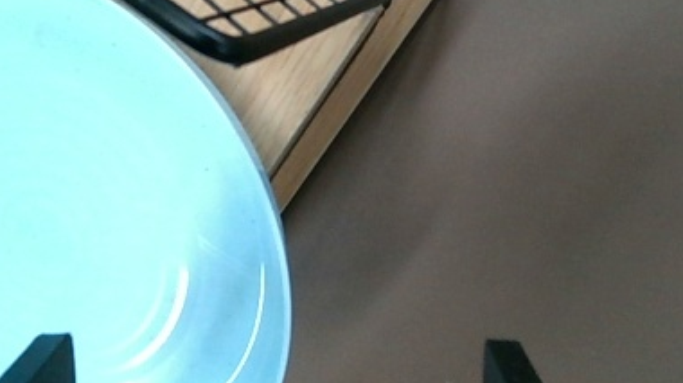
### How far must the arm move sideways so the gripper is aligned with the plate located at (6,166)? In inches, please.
4 in to the left

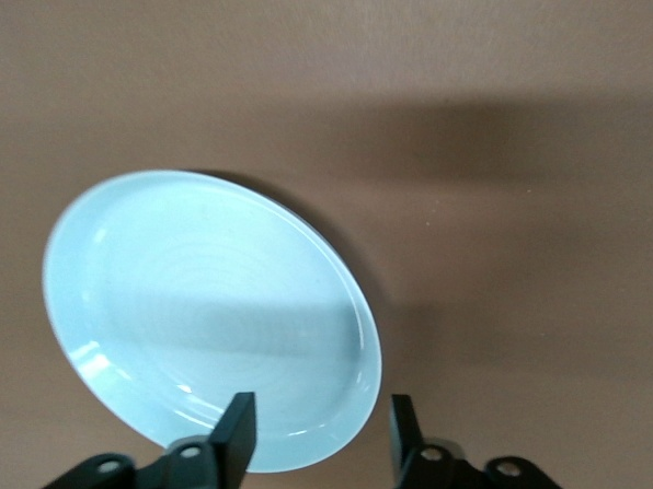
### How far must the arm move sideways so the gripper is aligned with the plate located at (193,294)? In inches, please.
3 in to the left

